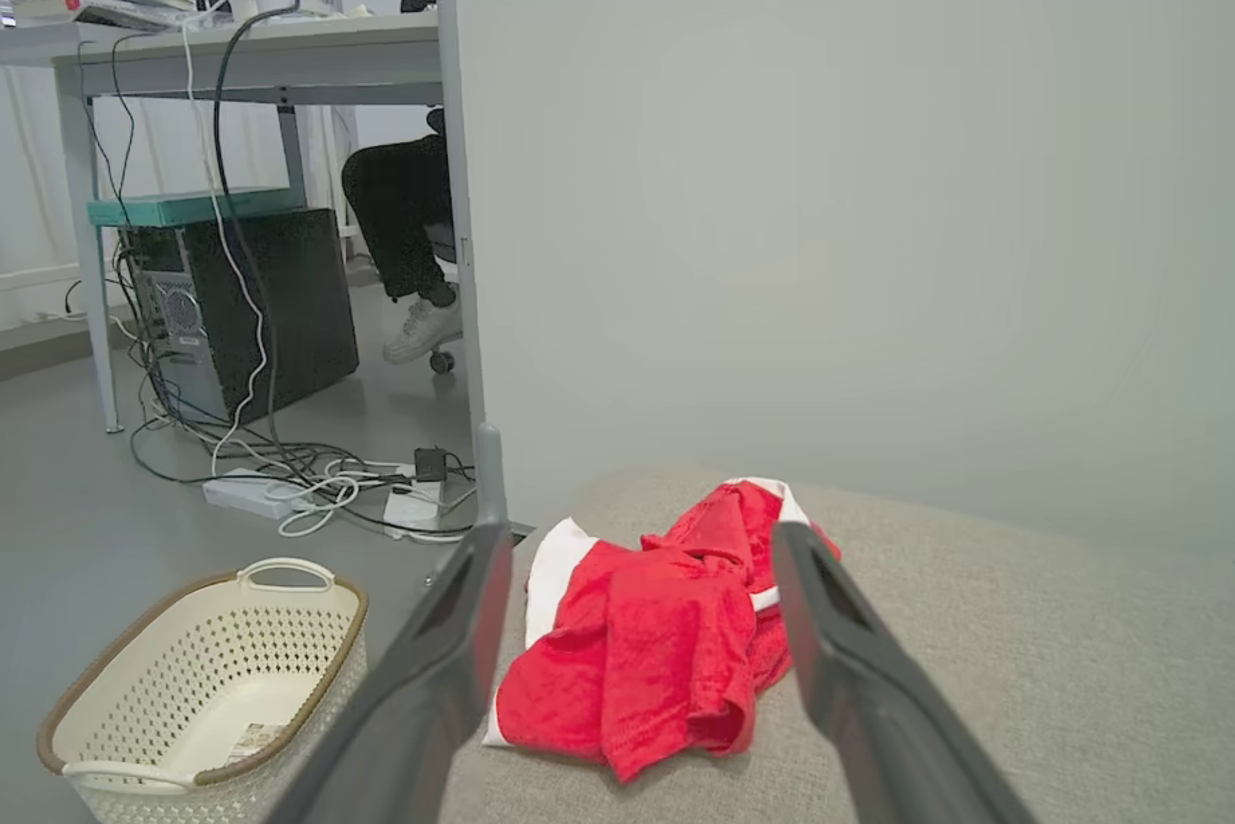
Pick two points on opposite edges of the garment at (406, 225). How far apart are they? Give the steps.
True span ~ 39.2 cm
Opposite edges: (390, 144), (419, 290)
Apparent span = sqrt((419 - 390)**2 + (290 - 144)**2) = 149 px
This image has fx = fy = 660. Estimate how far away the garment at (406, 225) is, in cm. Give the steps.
Depth = focal length * true span / apparent span = 660 * 39.2 / 149 = 173.6 cm
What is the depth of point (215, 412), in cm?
164.0
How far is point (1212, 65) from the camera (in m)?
0.56
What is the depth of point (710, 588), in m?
0.33
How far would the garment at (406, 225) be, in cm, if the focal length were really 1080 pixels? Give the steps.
Depth = focal length * true span / apparent span = 1080 * 39.2 / 149 = 284.1 cm
